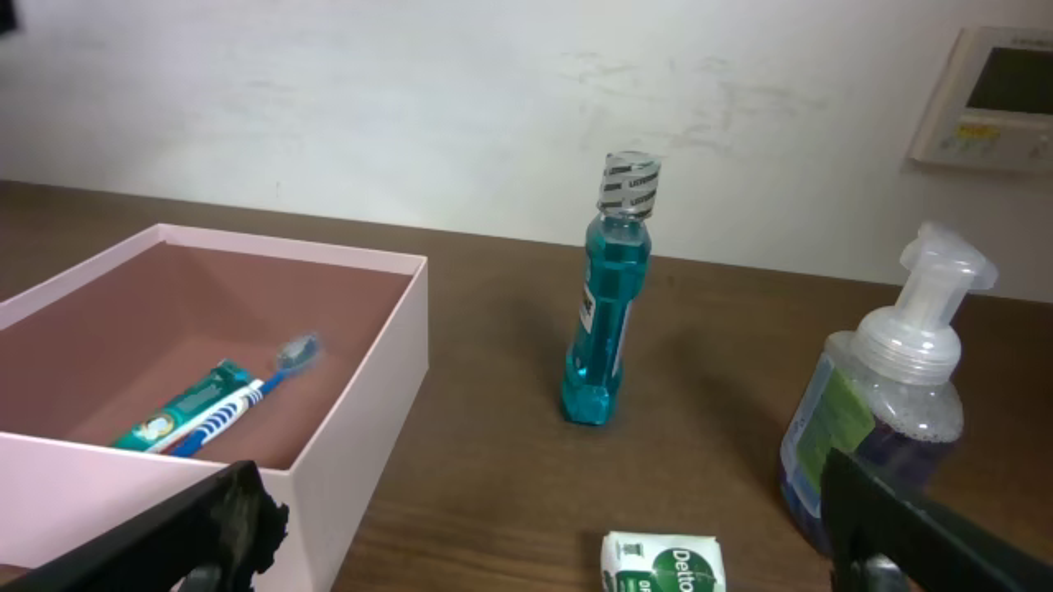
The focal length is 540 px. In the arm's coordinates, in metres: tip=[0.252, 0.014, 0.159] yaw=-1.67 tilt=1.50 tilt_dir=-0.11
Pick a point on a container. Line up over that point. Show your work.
Container: pixel (371, 410)
Spot straight below the gripper: below the picture
Error right in the picture ≈ -0.068 m
Error up in the picture ≈ 0.145 m
Picture right, in the arm's axes = (cos(yaw), sin(yaw)) = (cos(-1.67), sin(-1.67)) = (-0.099, -0.995)
Picture up, in the arm's axes = (-sin(yaw), cos(yaw)) = (0.995, -0.099)
Move = error right × picture right + error up × picture up = -0.068 × (-0.099, -0.995) + 0.145 × (0.995, -0.099) = (0.151, 0.053) m
New position = tip + move = (0.252, 0.014) + (0.151, 0.053) = (0.403, 0.067) m
Length of the move = √(0.151² + 0.053²) = 0.160 m
Lined up to begin with (within 0.02 m)? 0.160 ≥ 0.02, so no
